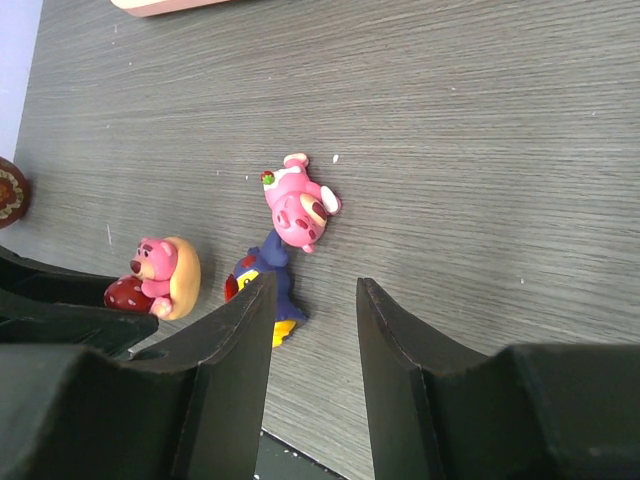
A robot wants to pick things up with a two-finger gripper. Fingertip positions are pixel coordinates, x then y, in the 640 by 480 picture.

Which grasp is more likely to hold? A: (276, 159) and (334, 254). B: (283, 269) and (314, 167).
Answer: A

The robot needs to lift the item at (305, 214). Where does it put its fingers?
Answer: [[284, 151], [328, 259]]

